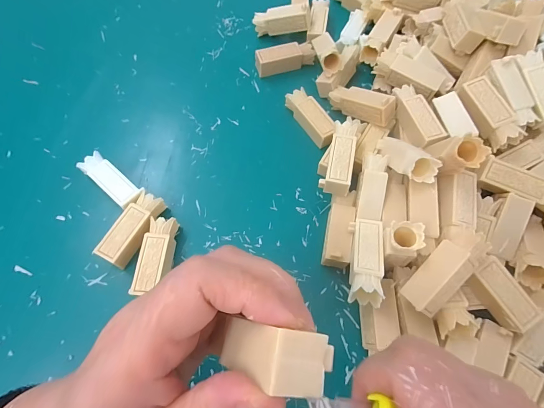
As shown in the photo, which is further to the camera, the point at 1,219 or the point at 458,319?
the point at 1,219

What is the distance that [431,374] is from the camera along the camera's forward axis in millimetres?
108

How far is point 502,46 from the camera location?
0.28 m

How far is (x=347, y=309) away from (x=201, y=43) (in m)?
0.32

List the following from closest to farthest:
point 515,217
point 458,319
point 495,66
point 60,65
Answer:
point 458,319, point 515,217, point 495,66, point 60,65

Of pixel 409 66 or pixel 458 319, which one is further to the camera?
pixel 409 66

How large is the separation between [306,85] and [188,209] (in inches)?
7.22

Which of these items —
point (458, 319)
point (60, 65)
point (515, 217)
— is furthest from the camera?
point (60, 65)

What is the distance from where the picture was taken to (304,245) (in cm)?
26.0

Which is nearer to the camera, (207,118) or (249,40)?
(207,118)

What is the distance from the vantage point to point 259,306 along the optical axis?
0.10 meters

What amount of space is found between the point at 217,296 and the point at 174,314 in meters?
0.01

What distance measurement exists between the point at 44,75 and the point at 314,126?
296 millimetres

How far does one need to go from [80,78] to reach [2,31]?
12.6cm

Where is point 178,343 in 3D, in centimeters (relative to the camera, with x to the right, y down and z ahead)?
(-3.1, 4.7, 10.4)

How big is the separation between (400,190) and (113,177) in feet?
0.78

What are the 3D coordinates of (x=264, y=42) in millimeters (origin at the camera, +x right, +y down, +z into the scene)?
(-9, -188, 362)

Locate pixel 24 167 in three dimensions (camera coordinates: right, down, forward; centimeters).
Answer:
(-22.9, -3.3, 28.8)

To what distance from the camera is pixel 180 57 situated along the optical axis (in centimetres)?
34.6

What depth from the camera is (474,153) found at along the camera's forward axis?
217mm

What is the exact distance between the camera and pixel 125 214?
0.25 metres

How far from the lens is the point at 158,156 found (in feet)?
0.96

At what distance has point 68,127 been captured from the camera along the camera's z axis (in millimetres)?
306
